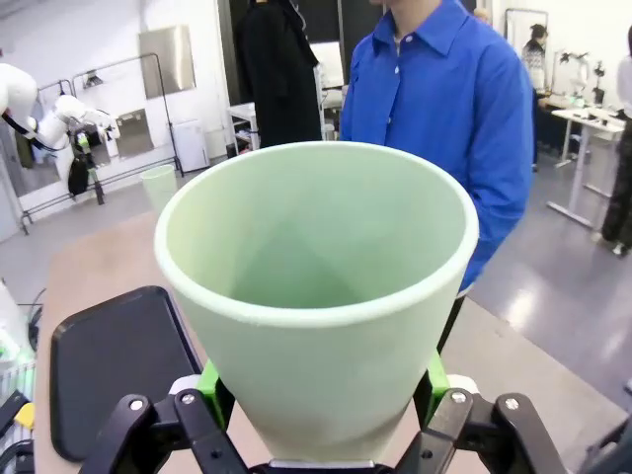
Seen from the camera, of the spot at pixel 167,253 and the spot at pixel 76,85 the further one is the spot at pixel 76,85.
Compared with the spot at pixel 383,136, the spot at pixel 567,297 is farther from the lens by 1112 mm.
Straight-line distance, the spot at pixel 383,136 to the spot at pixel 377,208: 559 mm.
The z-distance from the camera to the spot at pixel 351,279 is 136 mm.
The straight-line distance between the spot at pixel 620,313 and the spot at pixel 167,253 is 2373 mm.
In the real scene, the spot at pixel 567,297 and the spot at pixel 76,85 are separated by 4634 mm, point to point.
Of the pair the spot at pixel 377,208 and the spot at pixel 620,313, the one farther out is the spot at pixel 620,313.
